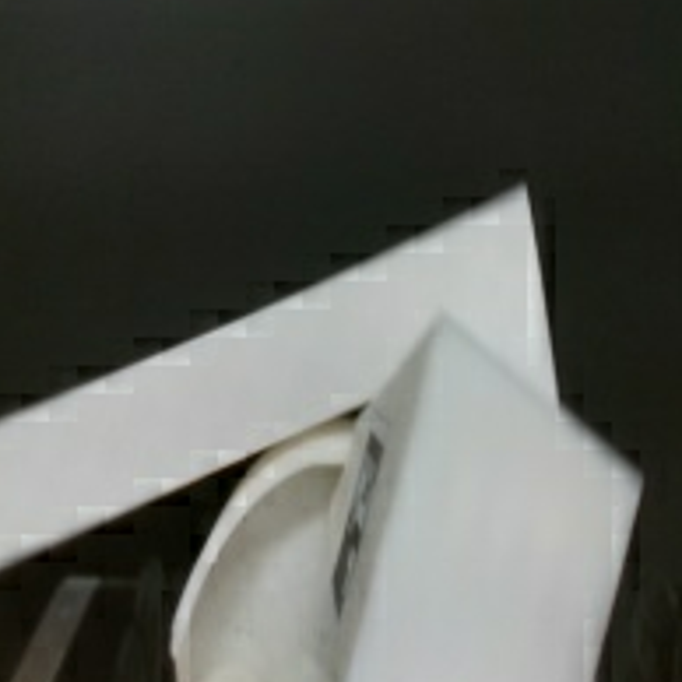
closer to camera: the point at (325, 107) or the point at (525, 529)?

the point at (525, 529)

Which is farther away in this picture, the point at (58, 536) or the point at (581, 353)?

the point at (581, 353)

Measure the point at (325, 107) to the point at (93, 550), straight line. A rough figure will do.

about 0.11 metres

Which has the larger depth value, the point at (223, 458) or the point at (93, 550)?

the point at (93, 550)

What's the camera's distance to the point at (631, 342)? A rough figure will do.

about 0.19 metres

